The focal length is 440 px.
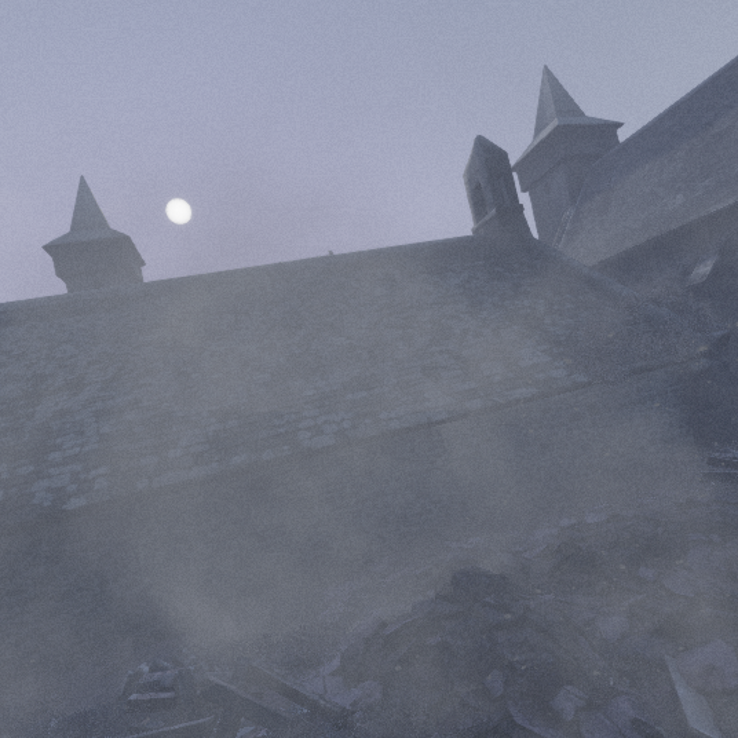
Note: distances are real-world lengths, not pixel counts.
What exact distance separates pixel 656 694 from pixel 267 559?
678 centimetres

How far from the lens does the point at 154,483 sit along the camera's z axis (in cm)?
838

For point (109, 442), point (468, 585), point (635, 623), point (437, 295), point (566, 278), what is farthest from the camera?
point (566, 278)

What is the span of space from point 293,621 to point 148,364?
7656 mm

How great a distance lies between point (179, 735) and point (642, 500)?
9.23m

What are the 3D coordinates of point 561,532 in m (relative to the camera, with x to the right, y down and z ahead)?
(3.30, 2.83, 7.65)

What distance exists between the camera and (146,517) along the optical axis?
836 cm

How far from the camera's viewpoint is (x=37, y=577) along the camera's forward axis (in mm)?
7766

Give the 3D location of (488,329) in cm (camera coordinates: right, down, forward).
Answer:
(343, -112, 1295)

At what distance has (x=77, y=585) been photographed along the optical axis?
26.0 ft

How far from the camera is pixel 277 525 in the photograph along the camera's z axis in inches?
354

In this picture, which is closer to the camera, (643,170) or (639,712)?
(639,712)

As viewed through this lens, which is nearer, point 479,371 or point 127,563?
point 127,563

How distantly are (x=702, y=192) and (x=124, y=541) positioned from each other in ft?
68.8

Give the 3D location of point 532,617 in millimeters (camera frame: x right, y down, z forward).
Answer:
(1966, 3015, 5316)

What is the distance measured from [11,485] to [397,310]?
1033 cm

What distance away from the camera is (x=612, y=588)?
6077 millimetres

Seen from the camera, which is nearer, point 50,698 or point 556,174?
point 50,698

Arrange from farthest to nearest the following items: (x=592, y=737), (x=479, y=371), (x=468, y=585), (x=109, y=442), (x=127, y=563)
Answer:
(x=479, y=371) → (x=109, y=442) → (x=127, y=563) → (x=468, y=585) → (x=592, y=737)

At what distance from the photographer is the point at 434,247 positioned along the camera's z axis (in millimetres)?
17531

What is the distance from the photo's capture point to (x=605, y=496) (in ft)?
33.9

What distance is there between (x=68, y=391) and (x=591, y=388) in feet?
42.8

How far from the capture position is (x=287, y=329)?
12714 millimetres
